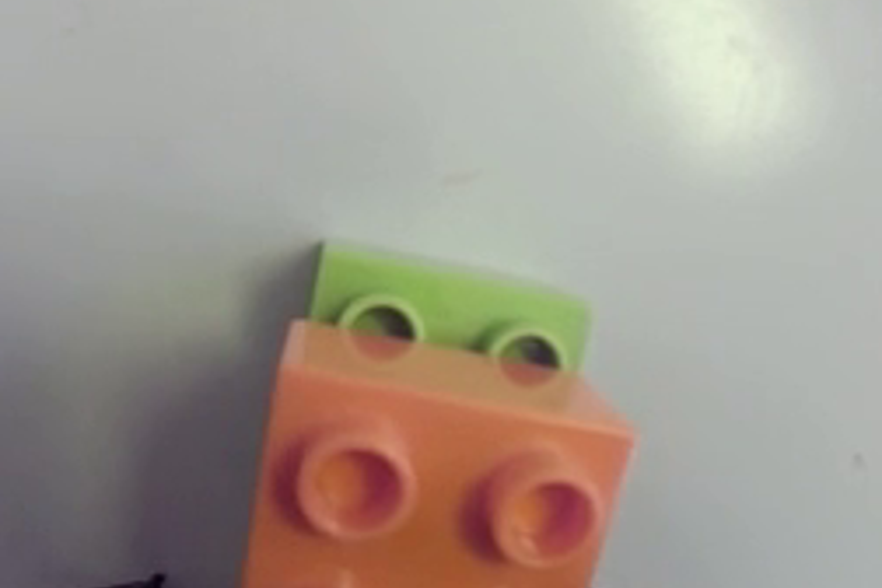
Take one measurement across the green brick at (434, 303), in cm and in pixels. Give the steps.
Physical span ≈ 3.8 cm
Edge pixels: (312, 280), (586, 333)
Span in pixels = √((586 - 312)² + (333 - 280)²) = 279 px
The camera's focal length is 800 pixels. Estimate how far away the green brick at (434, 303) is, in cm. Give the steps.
Distance = focal length · physical span / span in pixels = 800 · 3.8 / 279 = 10.9 cm
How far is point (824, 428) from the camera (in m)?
0.11
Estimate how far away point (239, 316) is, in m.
0.10
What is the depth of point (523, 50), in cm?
9.6
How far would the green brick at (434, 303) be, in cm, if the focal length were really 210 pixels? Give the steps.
Distance = focal length · physical span / span in pixels = 210 · 3.8 / 279 = 2.9 cm
